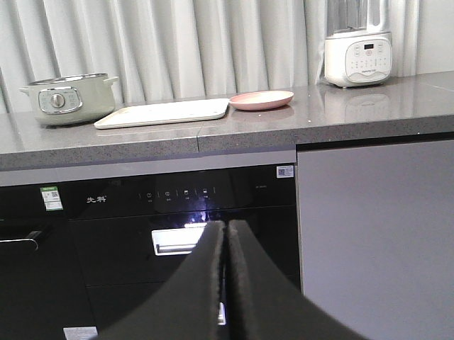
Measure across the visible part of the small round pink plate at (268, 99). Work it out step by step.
Actual size ≈ 18.4 cm
Edge pixels: (229, 103), (292, 98)
Apparent size = sqrt((292 - 229)^2 + (103 - 98)^2) = 63 px
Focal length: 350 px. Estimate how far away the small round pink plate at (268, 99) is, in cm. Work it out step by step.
Distance = focal length * actual size / apparent size = 350 * 18.4 / 63 = 102.2 cm
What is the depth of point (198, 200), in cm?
88.6
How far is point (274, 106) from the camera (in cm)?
100.1
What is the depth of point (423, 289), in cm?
93.0
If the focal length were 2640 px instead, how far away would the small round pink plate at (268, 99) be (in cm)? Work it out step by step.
Distance = focal length * actual size / apparent size = 2640 * 18.4 / 63 = 771.0 cm
